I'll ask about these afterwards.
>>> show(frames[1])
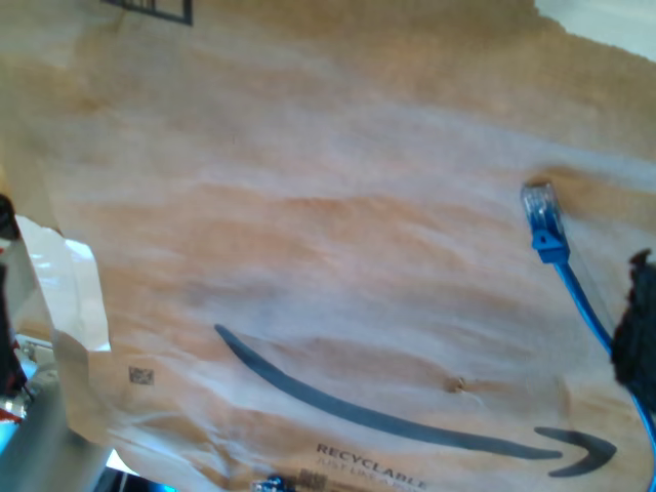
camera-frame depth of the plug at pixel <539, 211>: 26 cm
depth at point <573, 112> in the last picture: 22 cm
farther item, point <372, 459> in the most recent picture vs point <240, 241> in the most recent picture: Point <372, 459> in the most recent picture
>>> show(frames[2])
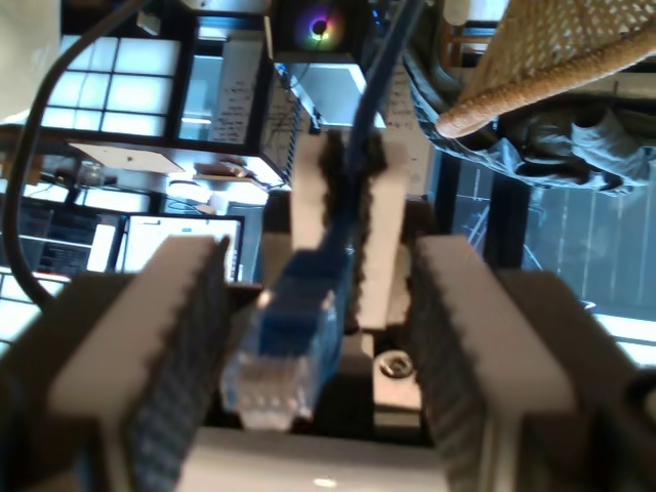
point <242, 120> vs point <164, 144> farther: Point <242, 120>
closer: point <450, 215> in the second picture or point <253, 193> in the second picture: Point <253, 193> in the second picture
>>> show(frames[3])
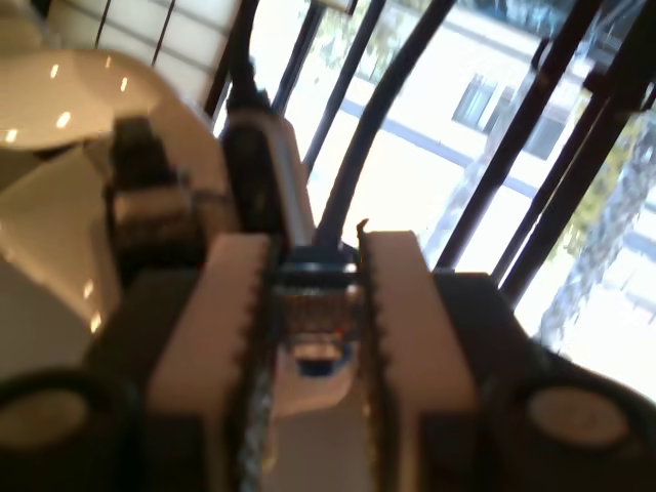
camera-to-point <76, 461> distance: 6 cm
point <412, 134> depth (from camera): 297 cm
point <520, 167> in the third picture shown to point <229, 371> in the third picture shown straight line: 281 cm
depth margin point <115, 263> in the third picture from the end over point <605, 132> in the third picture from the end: 16 cm
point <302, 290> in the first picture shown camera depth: 35 cm
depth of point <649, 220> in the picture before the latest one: 293 cm
